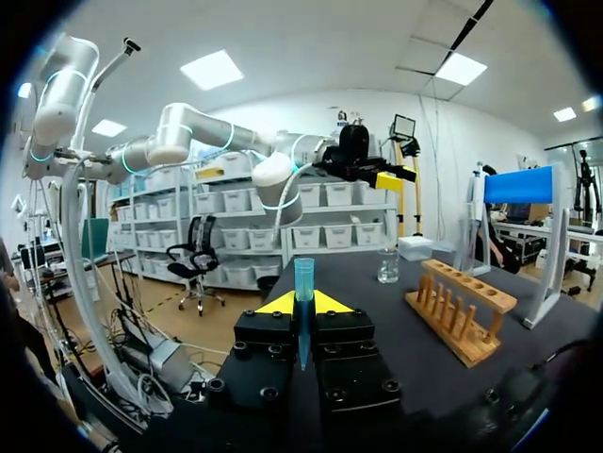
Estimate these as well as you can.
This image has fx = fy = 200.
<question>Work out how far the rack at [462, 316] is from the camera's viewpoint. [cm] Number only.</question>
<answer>22.9</answer>
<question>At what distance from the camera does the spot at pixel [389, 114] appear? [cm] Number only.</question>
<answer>232.4</answer>
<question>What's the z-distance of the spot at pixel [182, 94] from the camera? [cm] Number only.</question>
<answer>197.4</answer>
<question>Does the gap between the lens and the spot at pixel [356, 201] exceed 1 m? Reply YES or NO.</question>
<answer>YES</answer>
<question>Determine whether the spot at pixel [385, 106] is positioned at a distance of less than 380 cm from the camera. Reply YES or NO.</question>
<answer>YES</answer>
